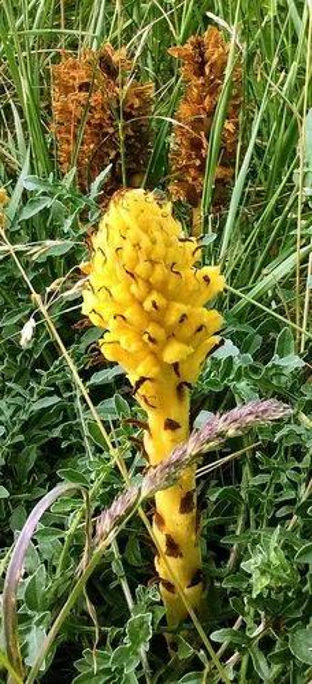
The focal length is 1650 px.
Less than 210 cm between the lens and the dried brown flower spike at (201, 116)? Yes.
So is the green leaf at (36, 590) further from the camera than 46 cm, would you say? Yes.
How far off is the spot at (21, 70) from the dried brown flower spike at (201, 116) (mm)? That's roughly 157 mm.
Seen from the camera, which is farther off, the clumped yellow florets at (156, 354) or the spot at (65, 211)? Farther: the spot at (65, 211)
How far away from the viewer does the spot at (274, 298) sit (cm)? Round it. 120 cm or so.
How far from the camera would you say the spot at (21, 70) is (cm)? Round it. It's roughly 129 cm from the lens.
